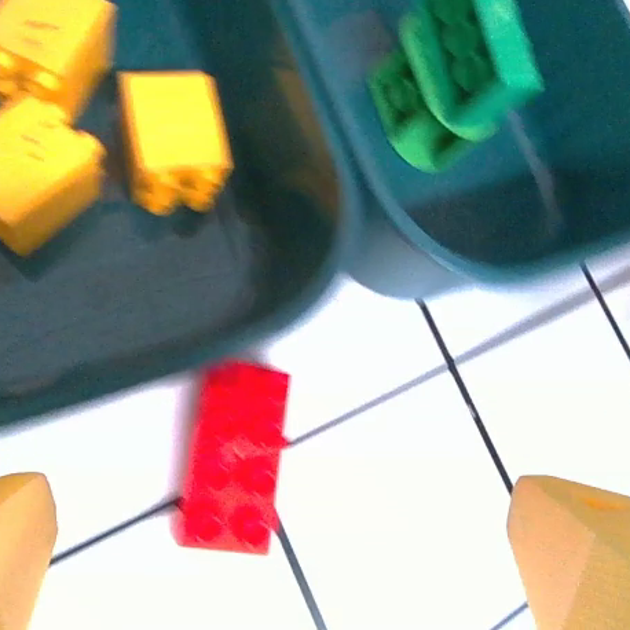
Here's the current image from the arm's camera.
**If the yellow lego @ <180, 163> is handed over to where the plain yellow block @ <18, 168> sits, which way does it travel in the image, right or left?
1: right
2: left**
2

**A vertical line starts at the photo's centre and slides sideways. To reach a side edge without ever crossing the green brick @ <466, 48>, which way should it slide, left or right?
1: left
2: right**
1

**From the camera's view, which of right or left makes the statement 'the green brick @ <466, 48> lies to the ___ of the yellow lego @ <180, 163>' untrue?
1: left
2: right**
1

